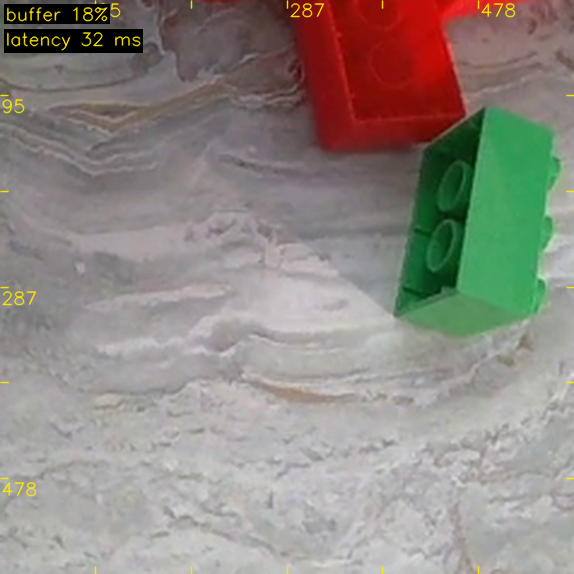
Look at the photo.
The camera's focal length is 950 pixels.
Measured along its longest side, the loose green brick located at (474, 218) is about 2.1in.
